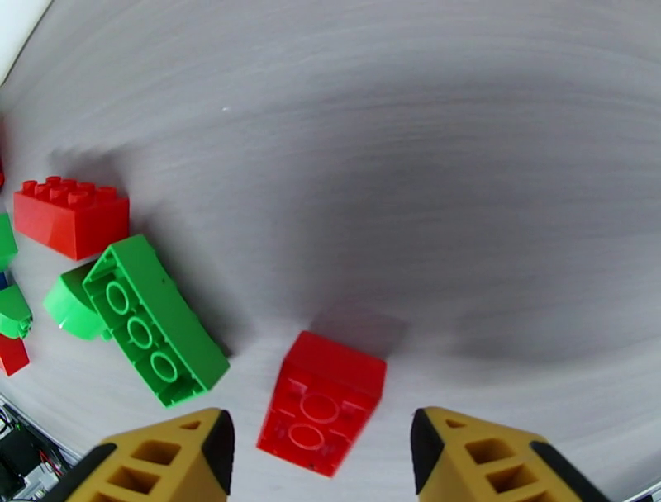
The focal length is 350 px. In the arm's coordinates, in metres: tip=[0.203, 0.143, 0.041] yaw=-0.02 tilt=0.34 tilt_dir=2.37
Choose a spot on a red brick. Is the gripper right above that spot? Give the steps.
Red brick: at (320, 400)
Where the gripper would land: (341, 417)
Gap right in the picture ≈ -0.006 m
Gap up in the picture ≈ 0.006 m
Picture right, in the arm's axes = (cos(yaw), sin(yaw)) = (cos(-0.02), sin(-0.02)) = (1.000, -0.020)
Picture up, in the arm's axes = (-sin(yaw), cos(yaw)) = (0.020, 1.000)
Move = gap right × picture right + gap up × picture up = -0.006 × (1.000, -0.020) + 0.006 × (0.020, 1.000) = (-0.006, 0.006) m
New position = tip + move = (0.203, 0.143) + (-0.006, 0.006) = (0.197, 0.149) m
Length of the move = √((-0.006)² + 0.006²) = 0.008 m
Lined up (within 0.02 m)? 0.008 < 0.02, so yes
